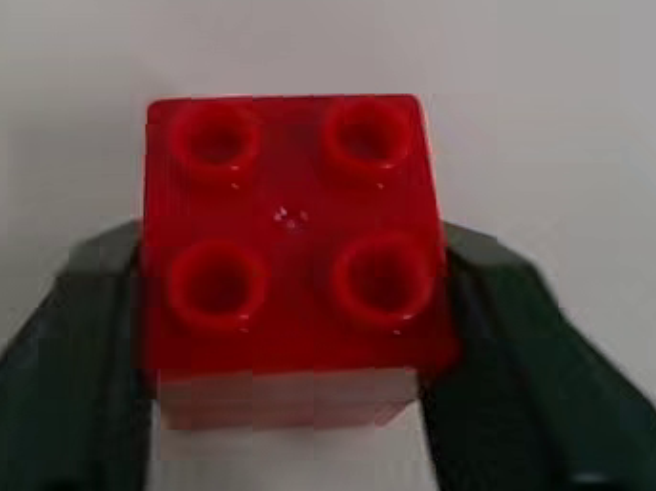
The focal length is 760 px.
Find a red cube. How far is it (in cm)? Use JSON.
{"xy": [297, 308], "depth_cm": 7.7}
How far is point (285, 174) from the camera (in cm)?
8.3
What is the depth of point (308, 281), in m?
0.08
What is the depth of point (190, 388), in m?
0.08
